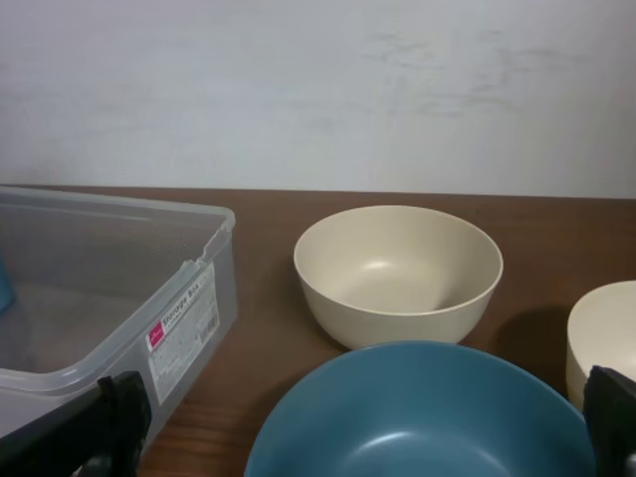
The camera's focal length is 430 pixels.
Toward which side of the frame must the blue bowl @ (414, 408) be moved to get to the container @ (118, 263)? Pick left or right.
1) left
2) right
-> 1
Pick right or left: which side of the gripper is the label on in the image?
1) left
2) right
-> 1
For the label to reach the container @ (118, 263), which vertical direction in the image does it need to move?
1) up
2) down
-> 1
